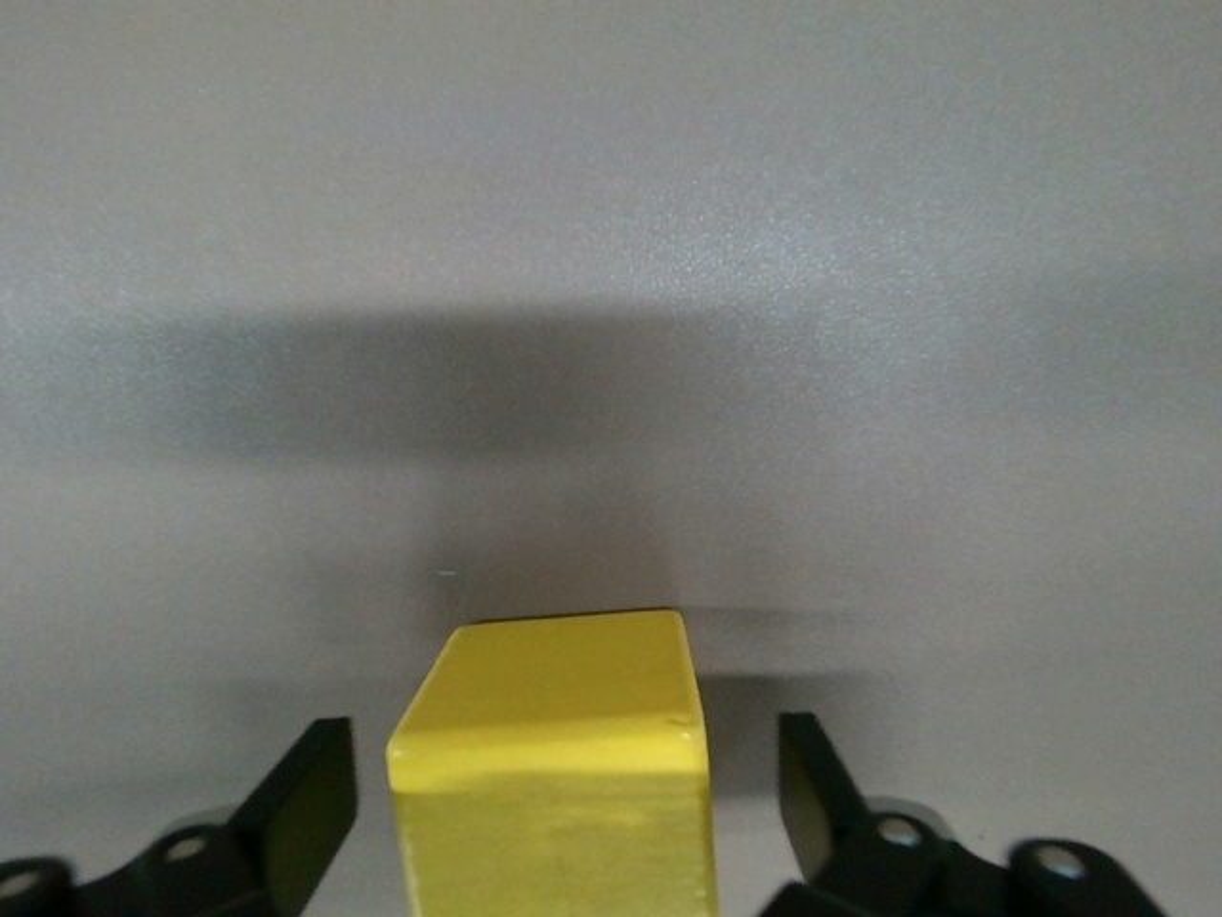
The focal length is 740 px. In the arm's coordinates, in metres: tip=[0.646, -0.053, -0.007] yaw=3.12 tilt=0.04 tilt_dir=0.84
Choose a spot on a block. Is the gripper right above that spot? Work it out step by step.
Block: pixel (558, 765)
Where the gripper would land: (567, 730)
Offset right in the image ~ 0.003 m
Offset up in the image ~ 0.019 m (as if seen from straight overhead; perspective puts the point's pixel below the landing spot)
Image right, in the arm's axes = (cos(yaw), sin(yaw)) = (cos(3.12), sin(3.12)) = (-1.000, 0.022)
Image up, in the arm's axes = (-sin(yaw), cos(yaw)) = (-0.022, -1.000)
Move = offset right * image right + offset up * image up = 0.003 * (-1.000, 0.022) + 0.019 * (-0.022, -1.000) = (-0.003, -0.019) m
Goal = tip + move = (0.646, -0.053) + (-0.003, -0.019) = (0.643, -0.072) m
Length of the move = sqrt((-0.003)**2 + (-0.019)**2) = 0.019 m
Lined up (within 0.02 m)? 0.019 < 0.02, so yes
